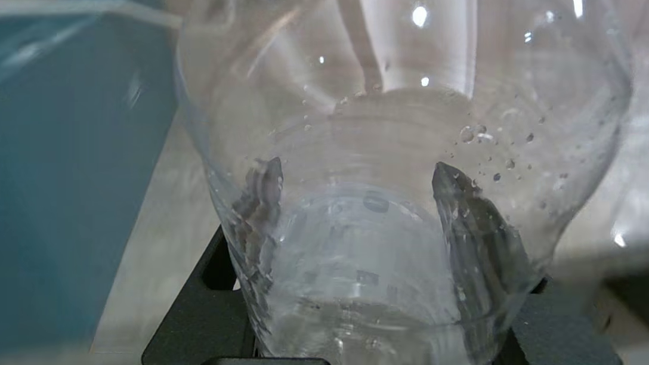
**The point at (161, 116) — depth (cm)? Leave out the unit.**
54.4

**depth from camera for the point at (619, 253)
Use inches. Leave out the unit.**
12.5

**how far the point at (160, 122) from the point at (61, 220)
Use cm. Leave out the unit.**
30.1

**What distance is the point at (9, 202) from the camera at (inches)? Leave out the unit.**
8.5

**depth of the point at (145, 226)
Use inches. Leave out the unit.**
15.2

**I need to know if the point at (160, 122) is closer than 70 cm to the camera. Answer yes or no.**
yes

